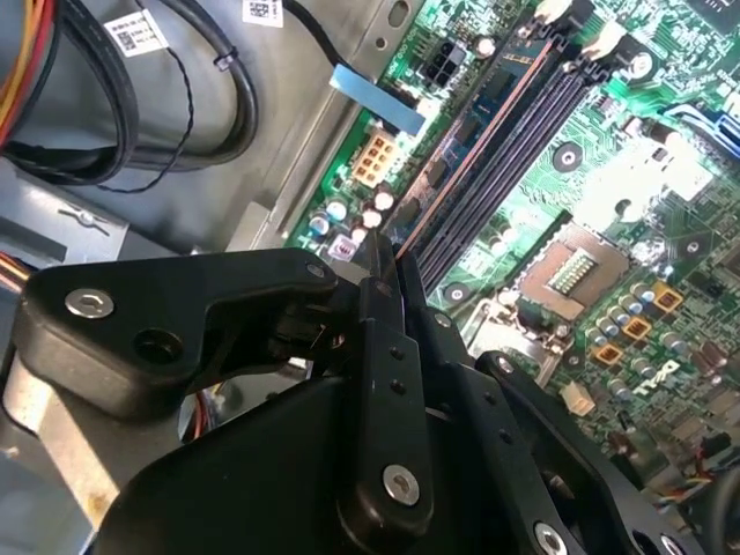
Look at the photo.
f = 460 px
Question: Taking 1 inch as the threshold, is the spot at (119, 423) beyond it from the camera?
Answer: Yes.

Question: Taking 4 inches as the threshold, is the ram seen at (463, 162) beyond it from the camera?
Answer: Yes.

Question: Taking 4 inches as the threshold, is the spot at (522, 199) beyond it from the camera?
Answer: Yes.

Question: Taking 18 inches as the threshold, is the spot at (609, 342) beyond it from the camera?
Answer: No.

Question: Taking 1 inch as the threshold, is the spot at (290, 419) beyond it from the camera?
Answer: Yes.

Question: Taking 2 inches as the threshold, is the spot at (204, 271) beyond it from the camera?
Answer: Yes.

